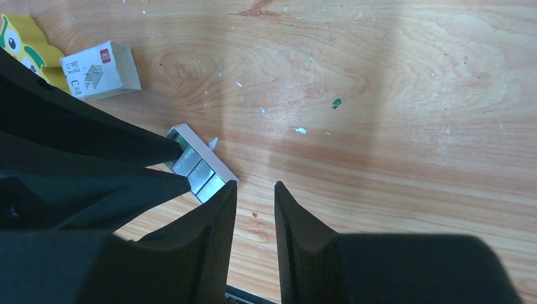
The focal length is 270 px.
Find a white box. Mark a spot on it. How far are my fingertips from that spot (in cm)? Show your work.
Where the fingertips would meet: at (255, 186), depth ~ 14.9 cm
White box: at (99, 69), depth ~ 18.5 cm
Forward = object depth - fingertip depth = 18.5 - 14.9 = 3.6 cm
Right of the fingertips ~ -10.8 cm
Down from the fingertips ~ -7.5 cm
Straight-line distance = sqrt(forward**2 + right**2 + down**2) = sqrt(3.6**2 + (-10.8)**2 + (-7.5)**2) = 13.6 cm
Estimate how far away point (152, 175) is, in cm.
14.8
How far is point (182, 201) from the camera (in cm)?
21.4
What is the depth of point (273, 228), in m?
0.187
